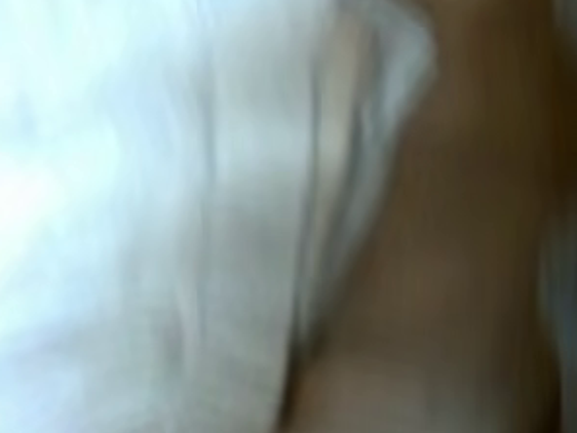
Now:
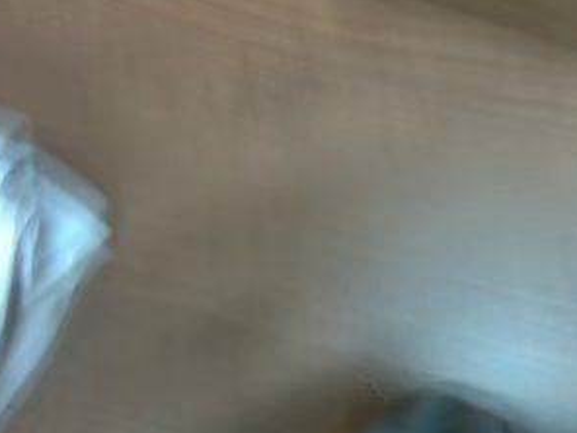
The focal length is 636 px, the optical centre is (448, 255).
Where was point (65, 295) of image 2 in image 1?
[375, 148]
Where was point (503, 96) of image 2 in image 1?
out of view
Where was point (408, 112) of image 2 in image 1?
out of view
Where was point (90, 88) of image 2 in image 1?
out of view
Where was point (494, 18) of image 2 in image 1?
out of view
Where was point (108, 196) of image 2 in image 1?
[410, 17]
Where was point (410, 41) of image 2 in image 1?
out of view
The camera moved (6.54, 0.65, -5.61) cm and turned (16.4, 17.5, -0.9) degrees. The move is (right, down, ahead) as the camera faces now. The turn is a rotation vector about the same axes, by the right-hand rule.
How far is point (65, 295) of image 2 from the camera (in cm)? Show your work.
Match in image 1: (375, 148)
Lens distortion: small
Without the rotation = (375, 148) rotated by (-16.4, -17.5, 0.9) degrees = (165, 329)
Parallax in x = 165 - 65 = 100 px
Pixels from centre = 165 - 448 = -283 px
Depth = (focal length × move right - pixels from centre × move ahead) / parallax = (636 × 6.54 - (-283) × (-5.61)) / 100 = (4159.44 - 1587.63) / 100 = 2571.81 / 100 = 25.7 cm
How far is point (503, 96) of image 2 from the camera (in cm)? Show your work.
Match in image 1: out of view, so can't triangulate
Depth by eye ≈ 29.5 cm
